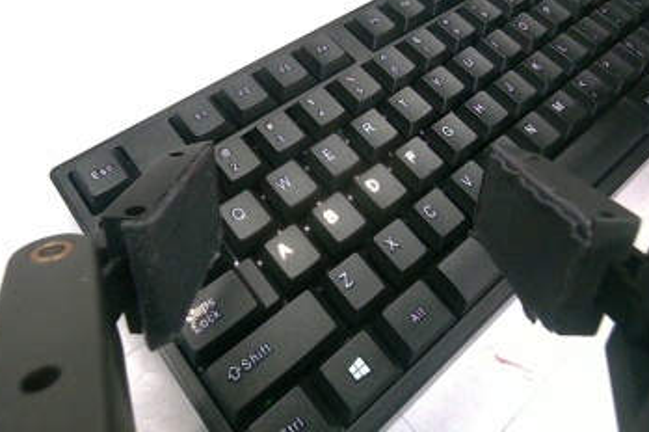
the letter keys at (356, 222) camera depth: 13cm
